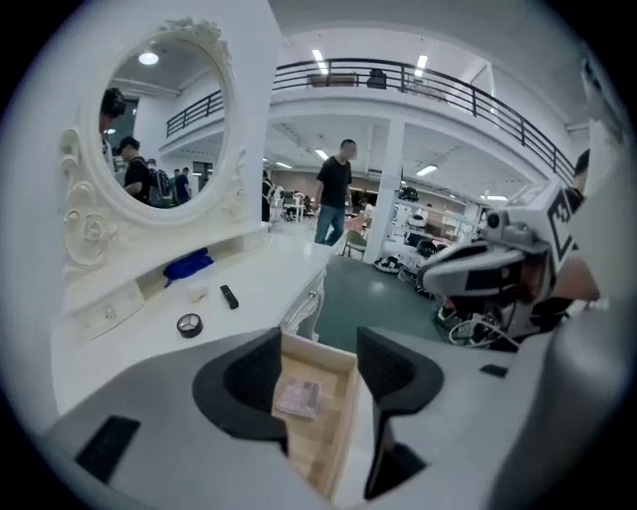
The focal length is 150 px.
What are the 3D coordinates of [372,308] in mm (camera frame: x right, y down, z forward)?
(602, 597, 1560)

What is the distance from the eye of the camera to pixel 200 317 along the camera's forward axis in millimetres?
255

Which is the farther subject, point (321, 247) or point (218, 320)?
point (321, 247)

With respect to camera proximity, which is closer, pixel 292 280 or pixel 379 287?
pixel 292 280

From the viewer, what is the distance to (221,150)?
48.0 cm

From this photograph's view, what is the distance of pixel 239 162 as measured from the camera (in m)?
0.54

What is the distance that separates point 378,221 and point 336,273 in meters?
1.12

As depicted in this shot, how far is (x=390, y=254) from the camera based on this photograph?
8.680 feet

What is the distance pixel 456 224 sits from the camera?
7.406 ft

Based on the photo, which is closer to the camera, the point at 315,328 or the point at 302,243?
the point at 302,243

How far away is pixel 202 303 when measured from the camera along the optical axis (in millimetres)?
290

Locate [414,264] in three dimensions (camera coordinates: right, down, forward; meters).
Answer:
(1.717, 0.177, 2.417)

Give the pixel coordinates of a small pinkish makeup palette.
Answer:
(299,397)

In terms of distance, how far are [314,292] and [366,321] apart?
108.3cm

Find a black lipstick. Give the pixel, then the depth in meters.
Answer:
(230, 297), 0.305 meters

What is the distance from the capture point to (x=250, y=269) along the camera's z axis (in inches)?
18.25

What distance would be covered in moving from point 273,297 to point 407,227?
2696 mm

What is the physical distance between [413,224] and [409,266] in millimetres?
727

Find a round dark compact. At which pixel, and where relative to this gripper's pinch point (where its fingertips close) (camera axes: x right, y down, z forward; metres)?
(190,324), offset (-0.247, 0.077, 0.106)

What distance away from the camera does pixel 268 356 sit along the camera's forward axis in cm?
7.3
